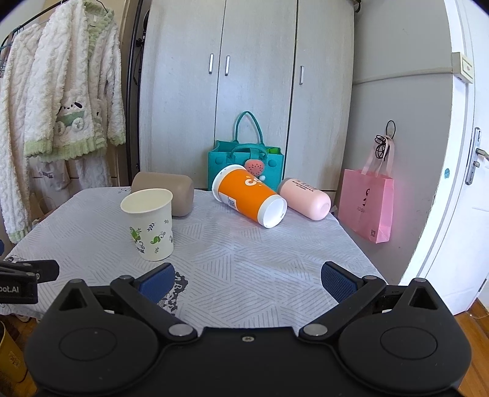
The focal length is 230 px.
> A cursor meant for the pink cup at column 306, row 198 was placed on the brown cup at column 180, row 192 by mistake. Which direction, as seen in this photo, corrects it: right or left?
right
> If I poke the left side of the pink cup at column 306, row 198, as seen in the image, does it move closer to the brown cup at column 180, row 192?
no
